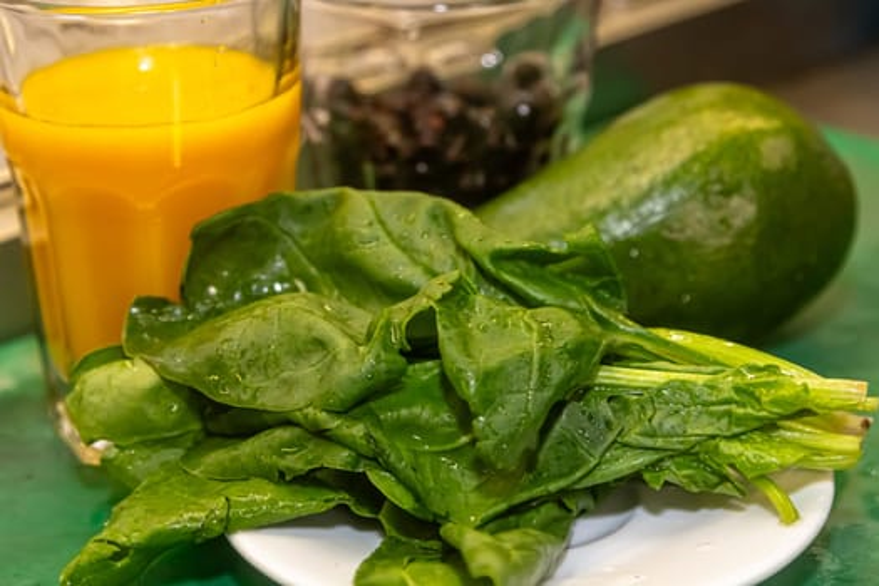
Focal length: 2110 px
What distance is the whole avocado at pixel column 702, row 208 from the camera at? Close to 24.1 inches.
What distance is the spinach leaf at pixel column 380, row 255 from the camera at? Close to 21.3 inches.
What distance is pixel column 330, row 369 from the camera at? Close to 20.2 inches.
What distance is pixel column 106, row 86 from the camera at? Close to 22.3 inches.
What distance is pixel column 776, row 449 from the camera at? Close to 20.4 inches.
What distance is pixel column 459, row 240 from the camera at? Close to 21.1 inches.
